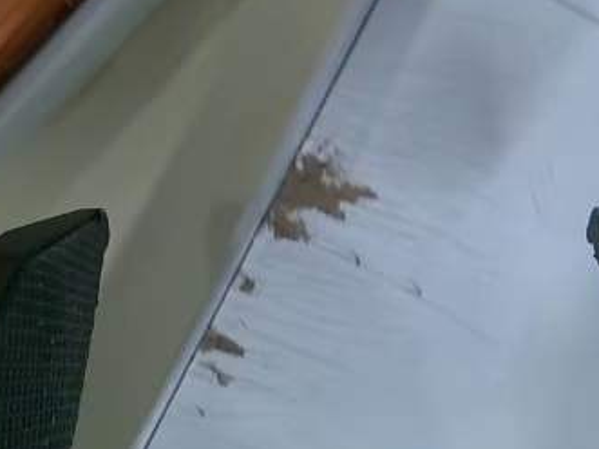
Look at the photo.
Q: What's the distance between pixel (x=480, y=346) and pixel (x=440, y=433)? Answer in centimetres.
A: Approximately 1.9 cm
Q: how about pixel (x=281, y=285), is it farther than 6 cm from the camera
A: Yes
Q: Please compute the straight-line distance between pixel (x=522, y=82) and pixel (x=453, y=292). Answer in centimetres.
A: Approximately 4.2 cm
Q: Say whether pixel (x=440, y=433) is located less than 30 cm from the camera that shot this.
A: Yes
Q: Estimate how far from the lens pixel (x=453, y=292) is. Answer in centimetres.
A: Approximately 13.9 cm
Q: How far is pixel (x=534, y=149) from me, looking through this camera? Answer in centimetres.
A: Approximately 13.6 cm
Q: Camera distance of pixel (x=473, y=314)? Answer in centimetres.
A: Approximately 14.0 cm
